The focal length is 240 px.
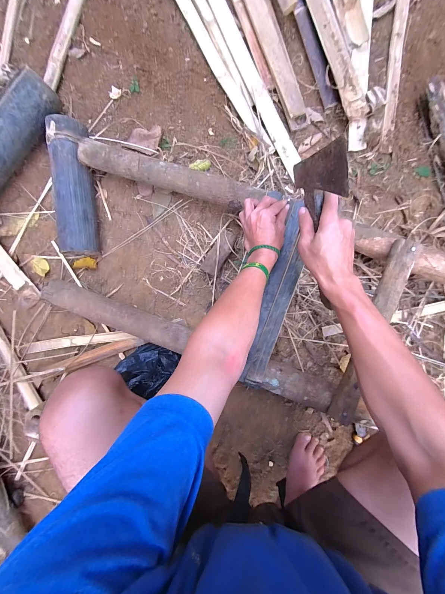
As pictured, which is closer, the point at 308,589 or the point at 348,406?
the point at 308,589

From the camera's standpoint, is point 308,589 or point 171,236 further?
point 171,236

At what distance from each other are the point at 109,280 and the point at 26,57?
614 millimetres

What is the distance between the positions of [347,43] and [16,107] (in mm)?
789

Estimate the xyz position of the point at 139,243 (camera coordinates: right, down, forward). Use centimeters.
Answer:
(-22.5, -14.7, 64.2)

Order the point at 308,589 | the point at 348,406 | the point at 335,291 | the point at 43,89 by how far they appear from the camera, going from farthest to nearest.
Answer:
the point at 43,89
the point at 348,406
the point at 335,291
the point at 308,589

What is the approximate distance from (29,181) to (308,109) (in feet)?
2.49

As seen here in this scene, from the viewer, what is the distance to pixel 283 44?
58.3 cm

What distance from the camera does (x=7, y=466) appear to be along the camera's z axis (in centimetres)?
64.8

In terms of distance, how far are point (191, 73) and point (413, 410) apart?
839 millimetres

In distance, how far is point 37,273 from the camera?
655mm

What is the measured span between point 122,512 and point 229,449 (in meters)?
0.55

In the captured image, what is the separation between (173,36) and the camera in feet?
1.97

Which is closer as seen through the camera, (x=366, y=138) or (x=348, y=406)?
(x=348, y=406)

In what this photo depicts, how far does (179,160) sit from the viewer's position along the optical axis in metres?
0.62

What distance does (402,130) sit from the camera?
1.930ft

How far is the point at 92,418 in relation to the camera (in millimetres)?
294

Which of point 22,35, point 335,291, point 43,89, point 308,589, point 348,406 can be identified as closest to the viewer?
point 308,589

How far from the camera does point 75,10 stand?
588 mm

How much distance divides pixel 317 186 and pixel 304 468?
63.2 centimetres

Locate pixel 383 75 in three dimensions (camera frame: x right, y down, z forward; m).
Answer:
(0.405, -0.556, 0.589)

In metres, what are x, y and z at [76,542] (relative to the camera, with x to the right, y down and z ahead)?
(-0.092, 0.154, 0.152)

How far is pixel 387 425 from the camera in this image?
11.44 inches
